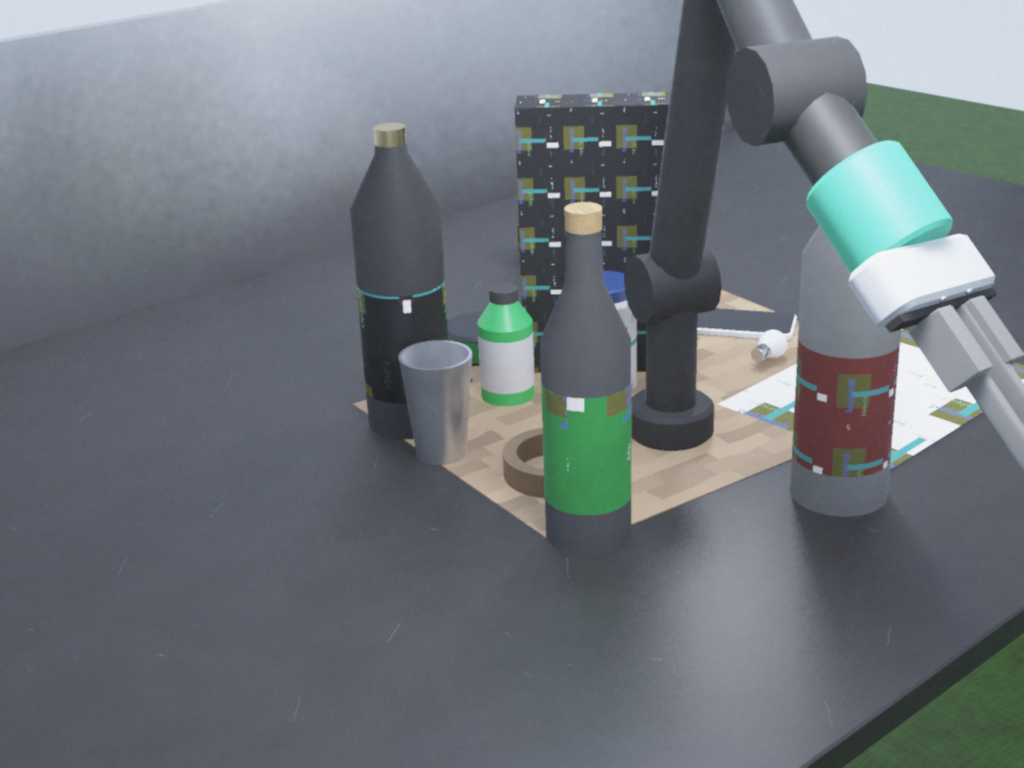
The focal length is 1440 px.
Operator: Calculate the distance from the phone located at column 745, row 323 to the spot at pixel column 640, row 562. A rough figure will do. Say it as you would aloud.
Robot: fifty-two centimetres
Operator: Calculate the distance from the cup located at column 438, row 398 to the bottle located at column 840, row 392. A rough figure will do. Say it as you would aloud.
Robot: thirty-seven centimetres
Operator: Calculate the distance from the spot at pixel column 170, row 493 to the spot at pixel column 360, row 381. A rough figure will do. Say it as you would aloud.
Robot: twenty-nine centimetres
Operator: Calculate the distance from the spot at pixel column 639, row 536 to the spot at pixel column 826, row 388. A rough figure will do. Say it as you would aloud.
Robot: twenty-one centimetres
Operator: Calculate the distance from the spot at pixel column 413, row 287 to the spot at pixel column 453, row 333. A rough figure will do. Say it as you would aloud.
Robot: twenty-three centimetres
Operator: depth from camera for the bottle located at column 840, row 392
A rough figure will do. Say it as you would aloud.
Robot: one hundred twenty-four centimetres
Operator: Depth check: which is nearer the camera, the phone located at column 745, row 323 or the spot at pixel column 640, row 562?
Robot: the spot at pixel column 640, row 562
